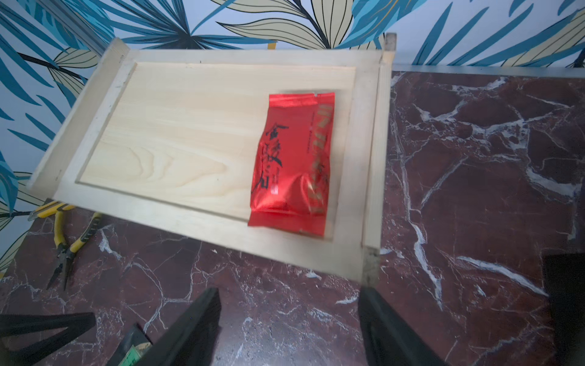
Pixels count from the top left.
The sideways and vertical offset from the gripper's axis to the red tea bag at <289, 200> is 0.0 cm to the right and 1.3 cm up.
The forward offset of the red tea bag at <289, 200> from the gripper's fingertips along the gripper's pointing direction is 5.8 cm.
